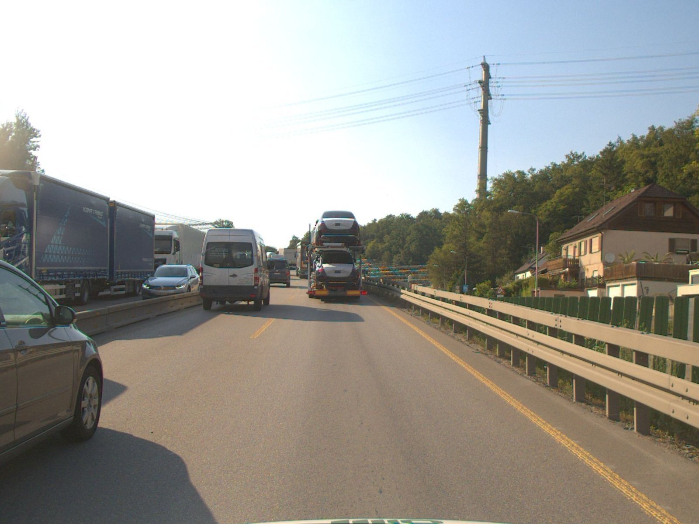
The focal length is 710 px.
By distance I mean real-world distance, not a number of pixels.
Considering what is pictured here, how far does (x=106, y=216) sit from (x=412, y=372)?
21.0m

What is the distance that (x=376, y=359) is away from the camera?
37.6 feet

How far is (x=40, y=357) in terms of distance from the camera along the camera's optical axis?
492 cm

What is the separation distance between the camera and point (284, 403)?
775 cm

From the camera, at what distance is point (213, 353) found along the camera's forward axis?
1213 centimetres

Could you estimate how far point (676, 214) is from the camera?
5841cm

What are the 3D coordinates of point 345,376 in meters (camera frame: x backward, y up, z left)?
(-9.71, -1.50, 0.05)

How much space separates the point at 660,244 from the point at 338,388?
5607cm

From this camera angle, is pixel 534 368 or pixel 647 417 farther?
pixel 534 368

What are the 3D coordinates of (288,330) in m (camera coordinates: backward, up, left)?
(-16.33, -1.51, 1.40)

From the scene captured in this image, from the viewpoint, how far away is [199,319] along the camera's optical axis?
19.6 m

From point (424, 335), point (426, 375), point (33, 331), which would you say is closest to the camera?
point (33, 331)

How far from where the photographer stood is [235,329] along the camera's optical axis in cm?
1671

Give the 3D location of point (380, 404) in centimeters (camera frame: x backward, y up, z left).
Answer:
(-781, -151, -34)

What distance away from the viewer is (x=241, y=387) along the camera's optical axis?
8.76 m

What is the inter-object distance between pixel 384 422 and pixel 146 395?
9.73ft

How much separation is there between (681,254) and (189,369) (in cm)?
5642

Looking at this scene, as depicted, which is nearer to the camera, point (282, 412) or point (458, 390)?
point (282, 412)

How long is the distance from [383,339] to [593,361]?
732cm

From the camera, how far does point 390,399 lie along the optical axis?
8.13 m

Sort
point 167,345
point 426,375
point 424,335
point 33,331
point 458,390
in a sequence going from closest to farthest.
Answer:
point 33,331
point 458,390
point 426,375
point 167,345
point 424,335

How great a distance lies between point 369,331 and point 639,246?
48.2 metres

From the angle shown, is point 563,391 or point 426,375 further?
point 426,375
